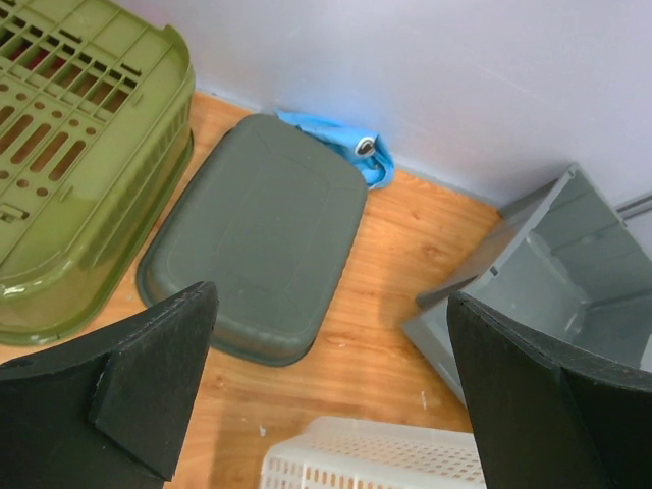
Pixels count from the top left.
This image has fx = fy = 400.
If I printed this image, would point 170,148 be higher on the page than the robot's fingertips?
Yes.
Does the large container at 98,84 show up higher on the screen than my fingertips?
Yes.
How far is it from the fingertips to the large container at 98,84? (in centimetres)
About 40 cm.
